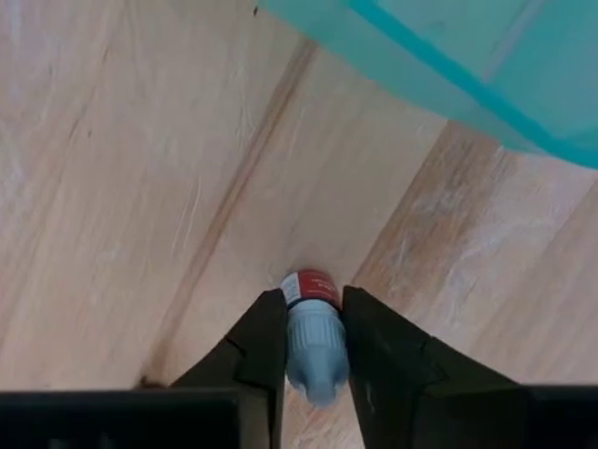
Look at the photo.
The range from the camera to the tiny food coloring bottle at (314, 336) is 88 mm.
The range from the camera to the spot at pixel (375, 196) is 124 mm.
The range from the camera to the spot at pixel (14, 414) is 33 mm.
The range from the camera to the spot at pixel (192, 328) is 135 mm.
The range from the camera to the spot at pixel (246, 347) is 70 mm.
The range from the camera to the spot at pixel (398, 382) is 66 mm.
